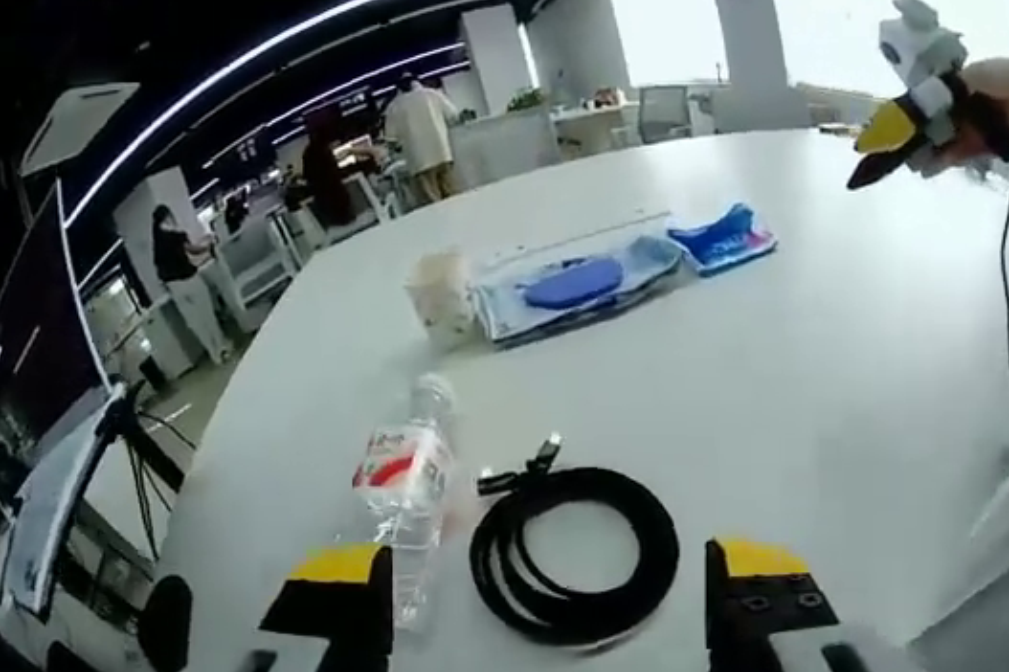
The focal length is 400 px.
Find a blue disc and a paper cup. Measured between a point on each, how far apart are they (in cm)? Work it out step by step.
Blue disc: pixel (588, 278), depth ~ 39.9 cm
Paper cup: pixel (435, 286), depth ~ 37.6 cm
Offset in the image plane ~ 15.0 cm
Depth offset = 39.9 - 37.6 = 2.3 cm
Total distance = sqrt(offset in the image plane**2 + depth offset**2) = sqrt(15.0**2 + 2.3**2) = 15.2 cm
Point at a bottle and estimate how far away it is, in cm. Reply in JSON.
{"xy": [403, 479], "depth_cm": 20.8}
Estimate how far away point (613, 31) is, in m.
3.35
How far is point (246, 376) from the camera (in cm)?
47.4
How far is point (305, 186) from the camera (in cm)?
197.6
